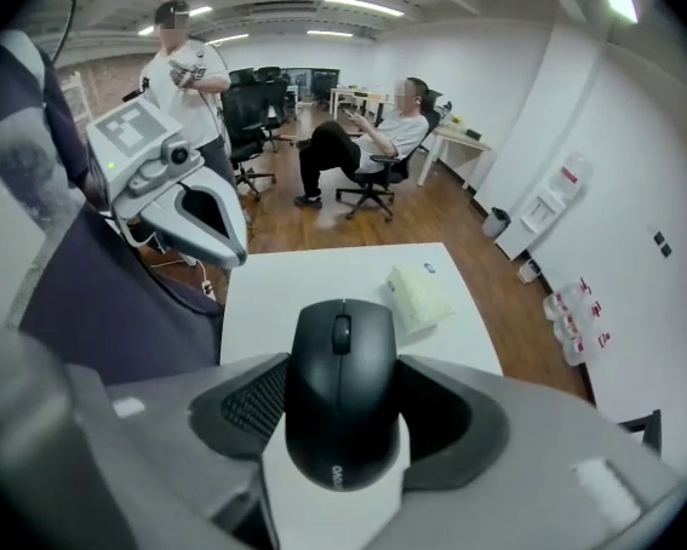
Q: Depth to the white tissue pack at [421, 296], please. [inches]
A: 13.2
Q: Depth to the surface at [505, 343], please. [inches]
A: 46.1
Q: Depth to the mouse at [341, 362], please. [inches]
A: 3.8
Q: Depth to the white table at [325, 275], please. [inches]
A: 17.2
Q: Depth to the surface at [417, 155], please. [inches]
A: 116.9
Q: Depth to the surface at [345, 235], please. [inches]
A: 63.8
